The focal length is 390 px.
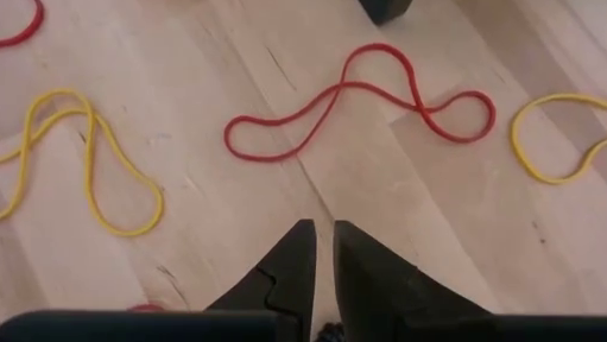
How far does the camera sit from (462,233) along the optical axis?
0.181 m

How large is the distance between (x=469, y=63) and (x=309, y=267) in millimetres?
161

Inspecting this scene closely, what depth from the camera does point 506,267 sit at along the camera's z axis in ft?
0.587

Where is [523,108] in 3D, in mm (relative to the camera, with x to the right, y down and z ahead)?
(108, -31, 191)

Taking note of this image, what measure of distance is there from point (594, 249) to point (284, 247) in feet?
0.563

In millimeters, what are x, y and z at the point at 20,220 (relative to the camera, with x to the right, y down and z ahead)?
(-133, 23, 176)

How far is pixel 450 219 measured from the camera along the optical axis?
18.2 cm

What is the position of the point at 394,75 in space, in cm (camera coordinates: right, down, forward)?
(4.5, -4.8, 19.2)

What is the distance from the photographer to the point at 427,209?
0.182 metres

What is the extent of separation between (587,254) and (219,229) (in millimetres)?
172

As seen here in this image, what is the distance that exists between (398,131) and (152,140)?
119 millimetres

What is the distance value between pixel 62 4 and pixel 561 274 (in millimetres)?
279

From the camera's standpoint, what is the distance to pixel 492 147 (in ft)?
0.617

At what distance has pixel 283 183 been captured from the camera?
7.17 inches

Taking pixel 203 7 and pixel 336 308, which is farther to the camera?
pixel 203 7

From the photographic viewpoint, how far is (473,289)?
0.177 meters

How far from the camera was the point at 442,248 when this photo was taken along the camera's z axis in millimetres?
179

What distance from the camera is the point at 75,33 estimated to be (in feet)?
0.628

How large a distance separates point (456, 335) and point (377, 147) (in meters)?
0.146
